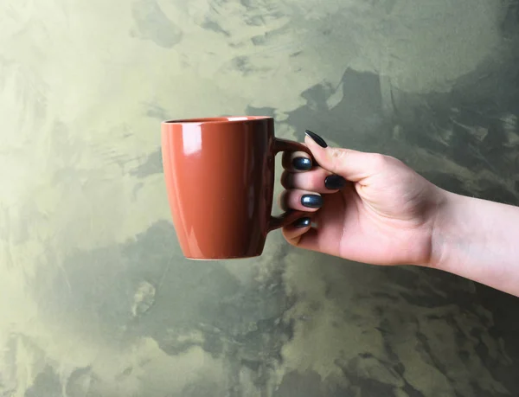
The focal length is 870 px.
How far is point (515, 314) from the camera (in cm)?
77.1
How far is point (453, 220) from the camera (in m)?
0.703
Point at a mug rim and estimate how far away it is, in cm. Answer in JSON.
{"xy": [216, 119], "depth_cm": 68.7}
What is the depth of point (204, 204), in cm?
63.4
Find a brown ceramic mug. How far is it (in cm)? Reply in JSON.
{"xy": [222, 183], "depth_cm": 62.9}
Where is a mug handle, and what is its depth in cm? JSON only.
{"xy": [290, 213], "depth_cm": 68.9}
